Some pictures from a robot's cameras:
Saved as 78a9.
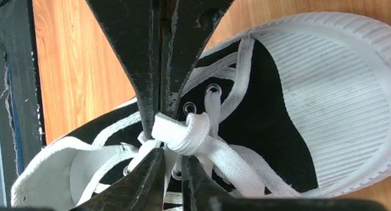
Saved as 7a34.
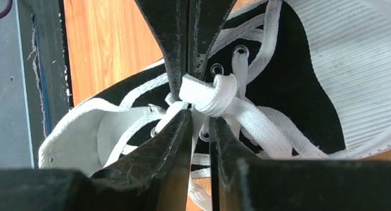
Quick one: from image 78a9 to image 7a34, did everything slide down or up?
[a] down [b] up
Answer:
[b] up
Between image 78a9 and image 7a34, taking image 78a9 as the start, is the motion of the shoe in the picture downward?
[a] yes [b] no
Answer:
[b] no
